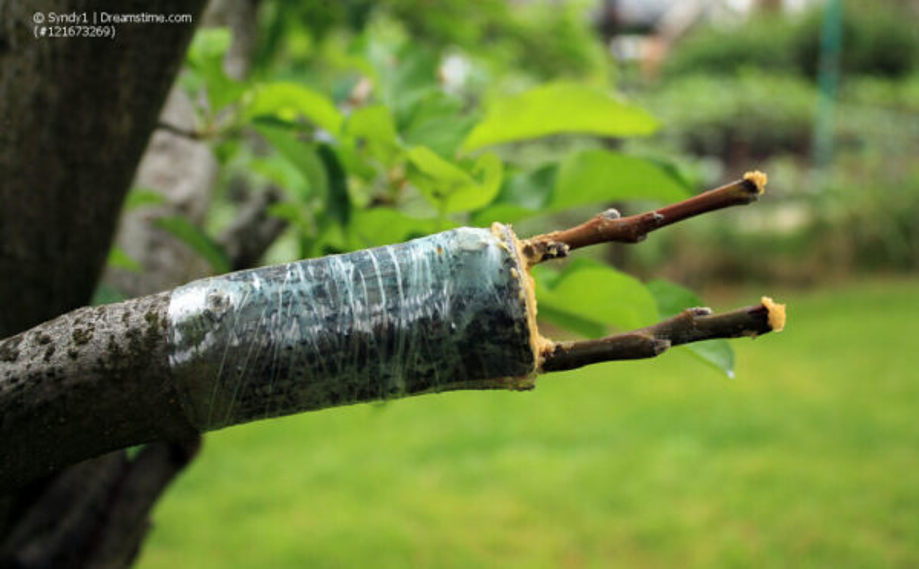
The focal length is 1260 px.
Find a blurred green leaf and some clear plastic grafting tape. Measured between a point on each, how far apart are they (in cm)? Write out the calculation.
Blurred green leaf: at (558, 115), depth ~ 55.2 cm
Clear plastic grafting tape: at (356, 328), depth ~ 40.5 cm
Gap across the image ~ 11.7 cm
Depth gap = 55.2 - 40.5 = 14.7 cm
Distance = sqrt(gap across the image**2 + depth gap**2) = sqrt(11.7**2 + 14.7**2) = 18.8 cm
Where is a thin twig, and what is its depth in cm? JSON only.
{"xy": [641, 224], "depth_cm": 39.8}
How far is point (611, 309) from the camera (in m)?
0.494
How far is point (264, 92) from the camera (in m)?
0.591
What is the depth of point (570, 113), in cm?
54.9
